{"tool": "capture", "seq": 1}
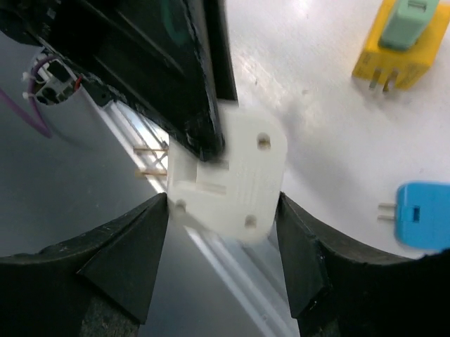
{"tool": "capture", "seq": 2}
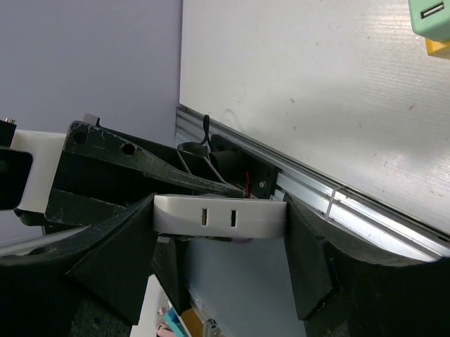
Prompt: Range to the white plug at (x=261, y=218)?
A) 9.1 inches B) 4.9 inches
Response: B

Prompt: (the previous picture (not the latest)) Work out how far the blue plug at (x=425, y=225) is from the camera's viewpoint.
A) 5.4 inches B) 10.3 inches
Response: B

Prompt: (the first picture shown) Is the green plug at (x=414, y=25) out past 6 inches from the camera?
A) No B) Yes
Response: B

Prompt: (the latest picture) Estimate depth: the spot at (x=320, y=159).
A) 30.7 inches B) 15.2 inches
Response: B

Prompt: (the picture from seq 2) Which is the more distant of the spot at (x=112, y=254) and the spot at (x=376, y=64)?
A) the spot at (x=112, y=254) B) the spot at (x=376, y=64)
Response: B

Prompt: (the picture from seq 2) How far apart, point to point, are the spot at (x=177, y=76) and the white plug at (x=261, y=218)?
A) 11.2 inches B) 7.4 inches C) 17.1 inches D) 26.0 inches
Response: D

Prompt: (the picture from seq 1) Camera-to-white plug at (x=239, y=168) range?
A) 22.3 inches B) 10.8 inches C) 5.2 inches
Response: C

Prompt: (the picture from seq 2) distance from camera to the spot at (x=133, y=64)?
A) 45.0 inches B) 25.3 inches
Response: B

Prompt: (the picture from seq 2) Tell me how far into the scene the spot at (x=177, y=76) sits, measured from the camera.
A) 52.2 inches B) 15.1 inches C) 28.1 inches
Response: C

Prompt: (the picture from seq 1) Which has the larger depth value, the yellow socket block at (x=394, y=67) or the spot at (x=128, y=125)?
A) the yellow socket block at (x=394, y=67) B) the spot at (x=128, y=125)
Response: B

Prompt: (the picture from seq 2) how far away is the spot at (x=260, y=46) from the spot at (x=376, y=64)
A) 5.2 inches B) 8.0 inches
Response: B

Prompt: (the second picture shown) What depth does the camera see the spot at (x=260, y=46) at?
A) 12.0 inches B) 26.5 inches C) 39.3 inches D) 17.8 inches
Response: D

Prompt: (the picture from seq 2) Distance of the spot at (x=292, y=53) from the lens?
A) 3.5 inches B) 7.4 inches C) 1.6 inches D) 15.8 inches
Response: D

